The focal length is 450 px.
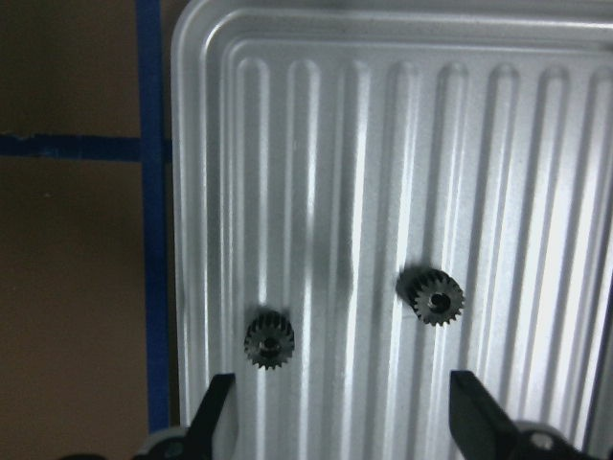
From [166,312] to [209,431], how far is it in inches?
3.82

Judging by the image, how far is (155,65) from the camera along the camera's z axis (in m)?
0.181

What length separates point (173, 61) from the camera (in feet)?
0.580

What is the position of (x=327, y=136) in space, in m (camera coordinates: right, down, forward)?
(0.008, -0.039, 0.184)

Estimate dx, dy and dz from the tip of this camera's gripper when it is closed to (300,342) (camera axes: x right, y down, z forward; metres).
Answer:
(-0.016, -0.006, 0.043)

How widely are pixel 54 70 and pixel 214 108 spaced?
0.068 m

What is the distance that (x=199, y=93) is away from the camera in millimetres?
181

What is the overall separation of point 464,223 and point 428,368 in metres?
0.069

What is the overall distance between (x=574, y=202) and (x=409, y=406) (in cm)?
11.7

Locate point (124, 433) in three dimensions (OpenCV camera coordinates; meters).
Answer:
(-0.089, 0.099, 0.216)

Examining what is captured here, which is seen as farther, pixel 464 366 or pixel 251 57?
pixel 464 366

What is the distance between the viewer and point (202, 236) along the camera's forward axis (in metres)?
0.192

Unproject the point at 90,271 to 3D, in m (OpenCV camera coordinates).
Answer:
(-0.097, 0.019, 0.199)

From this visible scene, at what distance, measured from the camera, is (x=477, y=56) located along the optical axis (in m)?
0.177

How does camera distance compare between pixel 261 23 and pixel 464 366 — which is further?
pixel 464 366

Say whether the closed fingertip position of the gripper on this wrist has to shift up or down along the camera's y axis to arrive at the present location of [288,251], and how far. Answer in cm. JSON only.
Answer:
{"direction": "up", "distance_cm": 4.8}

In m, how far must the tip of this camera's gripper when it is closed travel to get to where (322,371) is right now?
0.047

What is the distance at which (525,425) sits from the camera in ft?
0.685

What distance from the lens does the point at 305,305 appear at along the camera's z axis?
0.199 metres

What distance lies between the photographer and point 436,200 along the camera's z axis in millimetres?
189

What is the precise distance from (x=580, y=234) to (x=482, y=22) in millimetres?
98

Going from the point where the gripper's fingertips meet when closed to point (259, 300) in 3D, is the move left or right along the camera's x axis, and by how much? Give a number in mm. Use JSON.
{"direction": "left", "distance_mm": 34}

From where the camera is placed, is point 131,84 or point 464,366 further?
point 464,366

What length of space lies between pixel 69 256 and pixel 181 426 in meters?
0.096

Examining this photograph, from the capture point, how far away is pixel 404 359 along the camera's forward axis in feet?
0.670
